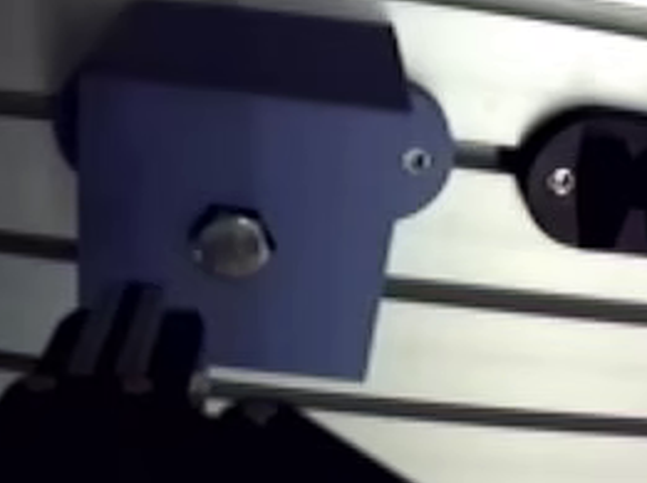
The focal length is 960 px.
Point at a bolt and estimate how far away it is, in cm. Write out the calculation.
Pixel: (226, 241)
Opposite edges: (194, 245), (271, 245)
Span in the image = 271 - 194 = 77 px
Actual span ~ 1.8 cm
Distance = focal length * actual span / span in the image = 960 * 1.8 / 77 = 22.4 cm
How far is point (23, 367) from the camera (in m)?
0.333
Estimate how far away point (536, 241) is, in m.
0.300
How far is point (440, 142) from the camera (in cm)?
27.7
